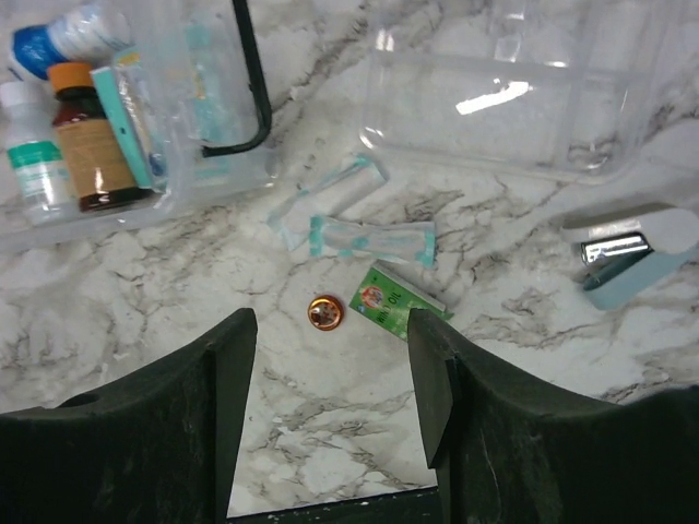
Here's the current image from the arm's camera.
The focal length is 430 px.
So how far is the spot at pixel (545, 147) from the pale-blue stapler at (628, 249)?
7.6 centimeters
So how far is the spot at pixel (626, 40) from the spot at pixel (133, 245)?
36.5 centimeters
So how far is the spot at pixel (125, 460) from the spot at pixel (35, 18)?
39.6 centimeters
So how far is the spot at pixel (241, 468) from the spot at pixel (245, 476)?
0.8 centimeters
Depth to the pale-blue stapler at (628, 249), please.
24.0 centimeters
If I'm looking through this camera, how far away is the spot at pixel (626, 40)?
23.6 centimeters
